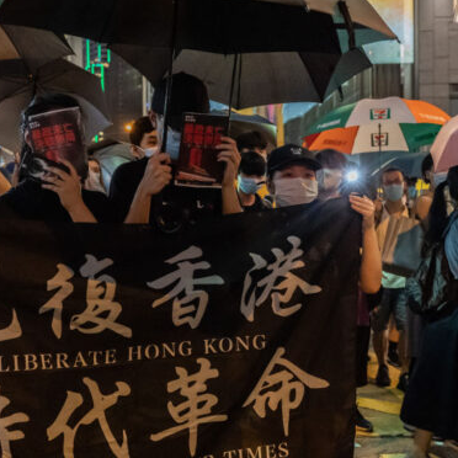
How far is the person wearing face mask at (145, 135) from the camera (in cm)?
501.6
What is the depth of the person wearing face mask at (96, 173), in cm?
692.2
